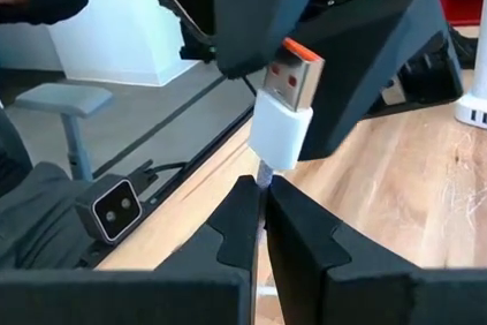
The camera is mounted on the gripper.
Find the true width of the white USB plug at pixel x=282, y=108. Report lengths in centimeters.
1.4
